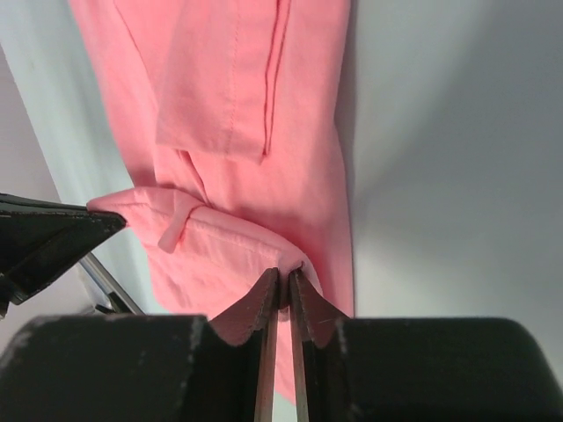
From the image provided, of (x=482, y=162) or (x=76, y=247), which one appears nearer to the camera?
(x=482, y=162)

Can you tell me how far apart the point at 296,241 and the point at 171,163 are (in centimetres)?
10.6

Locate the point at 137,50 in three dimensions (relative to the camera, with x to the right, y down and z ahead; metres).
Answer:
(-0.086, -0.094, 0.203)

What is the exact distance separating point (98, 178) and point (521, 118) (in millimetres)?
429

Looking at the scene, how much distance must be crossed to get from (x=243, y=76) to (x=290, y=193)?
5.7 cm

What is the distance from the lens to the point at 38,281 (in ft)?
0.798

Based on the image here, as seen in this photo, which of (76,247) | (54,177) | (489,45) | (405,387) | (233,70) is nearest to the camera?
(405,387)

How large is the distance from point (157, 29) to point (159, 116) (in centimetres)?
4.6

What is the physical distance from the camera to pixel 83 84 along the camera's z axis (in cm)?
31.8

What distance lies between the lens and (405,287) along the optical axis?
16.3 cm

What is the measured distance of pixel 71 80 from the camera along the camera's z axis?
332mm

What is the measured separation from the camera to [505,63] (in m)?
0.099

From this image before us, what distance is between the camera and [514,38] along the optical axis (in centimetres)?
9.5

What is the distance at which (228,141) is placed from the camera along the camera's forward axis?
0.177 meters

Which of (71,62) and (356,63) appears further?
(71,62)

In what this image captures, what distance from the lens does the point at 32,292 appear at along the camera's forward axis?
24.0 centimetres

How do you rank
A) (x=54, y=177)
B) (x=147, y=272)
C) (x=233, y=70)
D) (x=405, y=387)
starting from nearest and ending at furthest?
(x=405, y=387)
(x=233, y=70)
(x=147, y=272)
(x=54, y=177)

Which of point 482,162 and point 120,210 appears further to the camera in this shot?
point 120,210

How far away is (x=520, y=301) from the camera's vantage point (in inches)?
5.00

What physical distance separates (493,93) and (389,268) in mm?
88

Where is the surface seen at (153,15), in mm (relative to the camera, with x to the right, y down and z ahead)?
(-68, -102, 181)

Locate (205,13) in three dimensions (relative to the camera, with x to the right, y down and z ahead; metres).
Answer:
(-0.035, -0.088, 0.155)

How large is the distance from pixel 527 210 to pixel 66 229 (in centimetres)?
28.2
